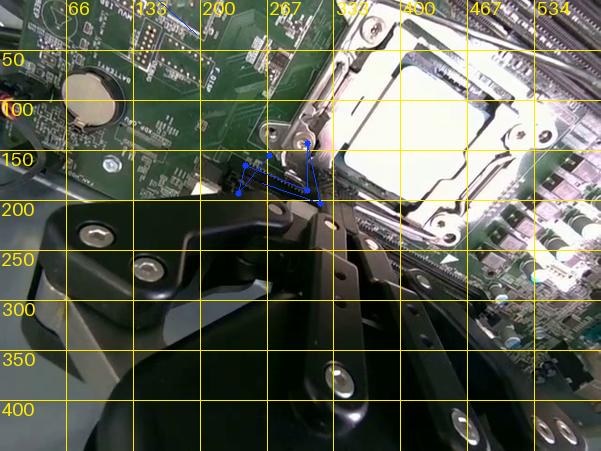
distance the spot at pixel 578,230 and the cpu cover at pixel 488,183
48 millimetres
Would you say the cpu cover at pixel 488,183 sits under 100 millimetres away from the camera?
no
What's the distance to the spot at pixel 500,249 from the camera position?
169 millimetres
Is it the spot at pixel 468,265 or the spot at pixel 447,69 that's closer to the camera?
the spot at pixel 447,69
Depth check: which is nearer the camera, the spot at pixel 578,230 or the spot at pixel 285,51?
the spot at pixel 285,51
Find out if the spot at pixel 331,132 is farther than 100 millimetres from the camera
yes
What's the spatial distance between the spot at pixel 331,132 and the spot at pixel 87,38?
96 millimetres
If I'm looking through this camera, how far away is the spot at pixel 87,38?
134 millimetres
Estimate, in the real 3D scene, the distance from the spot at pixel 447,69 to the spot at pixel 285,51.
59 millimetres
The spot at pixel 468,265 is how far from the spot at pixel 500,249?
17 millimetres
